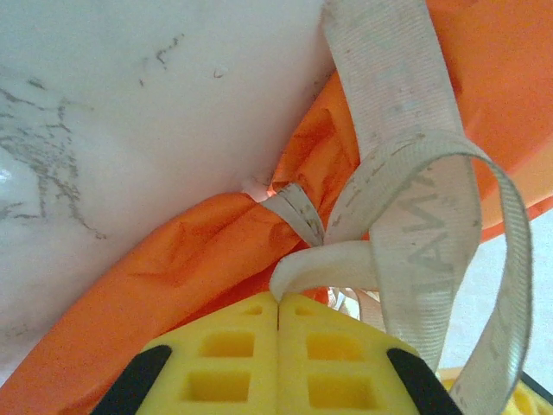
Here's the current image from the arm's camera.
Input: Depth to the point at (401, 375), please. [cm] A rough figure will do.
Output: 6cm
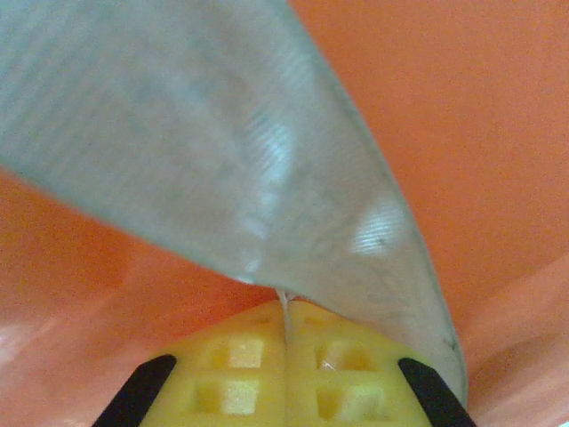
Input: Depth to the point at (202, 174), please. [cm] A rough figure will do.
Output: 8cm
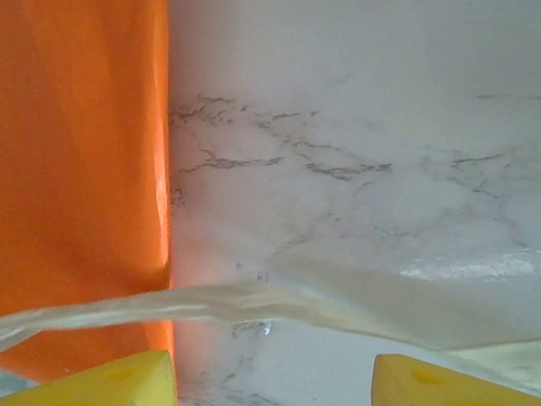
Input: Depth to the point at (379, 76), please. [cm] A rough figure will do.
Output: 14cm
